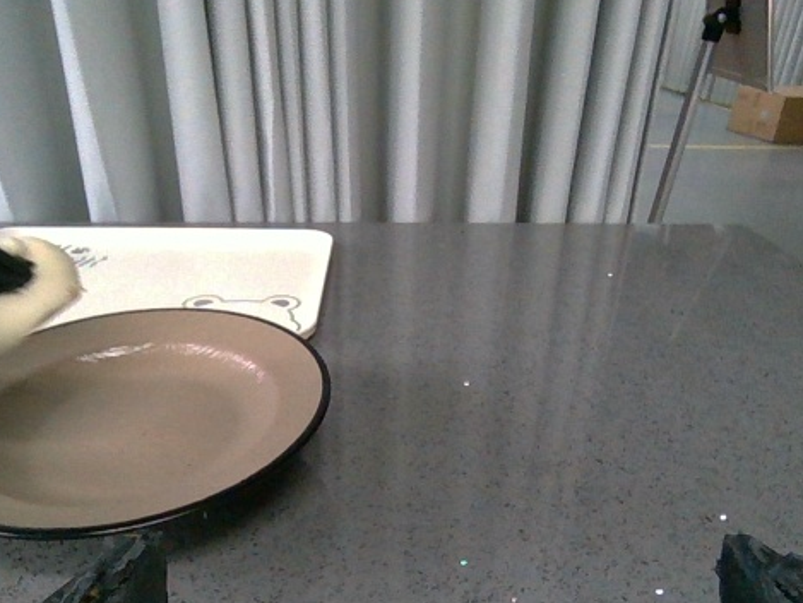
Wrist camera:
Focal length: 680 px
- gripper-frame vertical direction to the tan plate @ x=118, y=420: down
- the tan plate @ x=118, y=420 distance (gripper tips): 33.8 cm
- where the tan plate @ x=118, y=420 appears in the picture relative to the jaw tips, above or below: above
